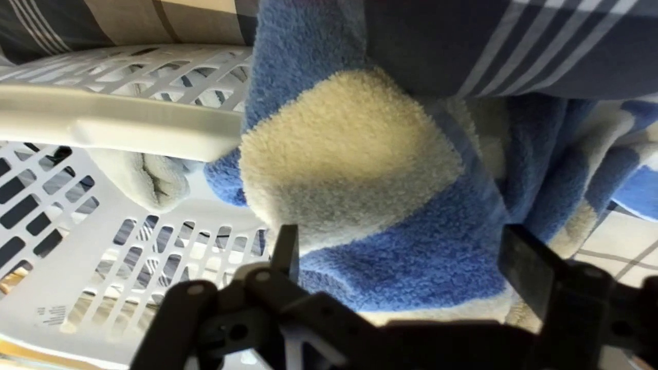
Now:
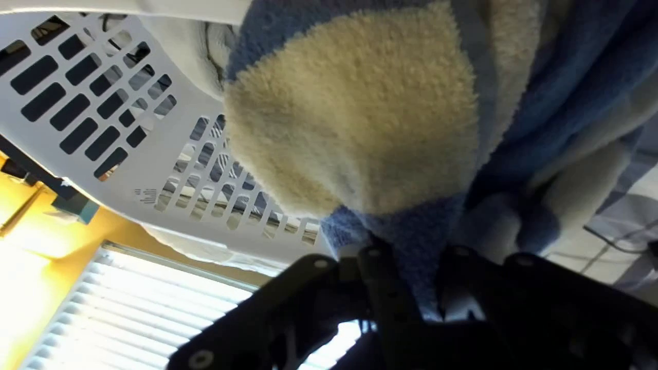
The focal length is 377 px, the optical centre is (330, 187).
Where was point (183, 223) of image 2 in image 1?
[94, 345]
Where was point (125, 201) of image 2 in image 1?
[23, 324]
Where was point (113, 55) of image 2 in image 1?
[27, 159]
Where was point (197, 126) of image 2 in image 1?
[124, 226]
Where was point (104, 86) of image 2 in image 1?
[15, 189]
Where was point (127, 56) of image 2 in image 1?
[45, 158]
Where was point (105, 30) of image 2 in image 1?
hidden
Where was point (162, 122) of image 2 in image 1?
[81, 225]
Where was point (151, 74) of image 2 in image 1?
[72, 175]
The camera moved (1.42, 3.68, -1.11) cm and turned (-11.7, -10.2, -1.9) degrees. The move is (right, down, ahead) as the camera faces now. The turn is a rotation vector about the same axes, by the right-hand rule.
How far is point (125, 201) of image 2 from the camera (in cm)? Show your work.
Same point in image 1: (23, 324)
Lens distortion: small
Without the rotation = (23, 324) rotated by (11.7, 10.2, 1.9) degrees = (129, 224)
Shift in y = 224 − 201 = 23 px
Pixels from centre = 224 − 187 = 37 px
Depth = (focal length × move down − pixels from centre × move ahead) / shift = (377 × 3.68 − 37 × (-1.11)) / 23 = (1387.36 − (-41.07)) / 23 = 1428.43 / 23 = 62.1 cm
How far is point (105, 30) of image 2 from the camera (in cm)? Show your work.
Same point in image 1: hidden, so can't triangulate
Estimated depth ≈ 55.4 cm
